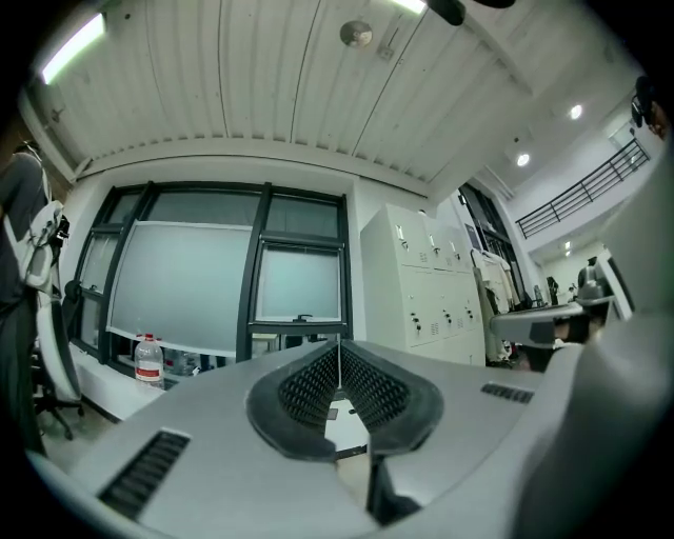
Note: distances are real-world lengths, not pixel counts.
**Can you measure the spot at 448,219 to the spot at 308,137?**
Somewhere around 2.25 m.

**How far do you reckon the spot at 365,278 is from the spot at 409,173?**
About 1.80 m.

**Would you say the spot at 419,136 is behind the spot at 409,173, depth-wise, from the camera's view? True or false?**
false

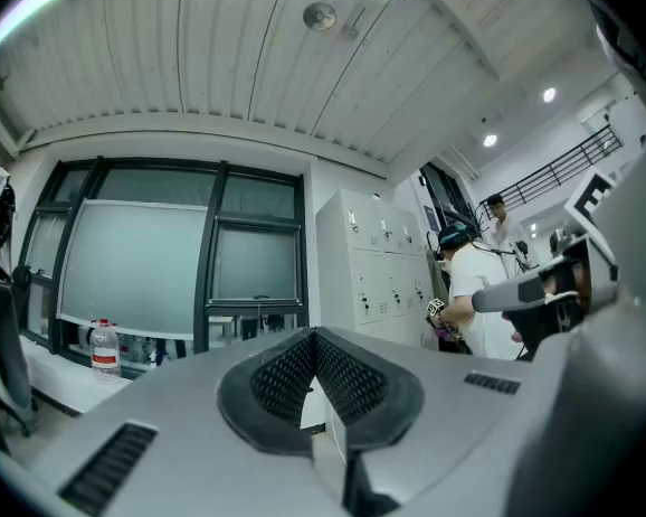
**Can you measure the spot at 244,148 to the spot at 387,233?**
Somewhere around 1.63 m.

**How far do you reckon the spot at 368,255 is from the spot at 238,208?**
About 1.44 m.

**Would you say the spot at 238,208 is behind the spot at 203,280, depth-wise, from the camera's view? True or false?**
true

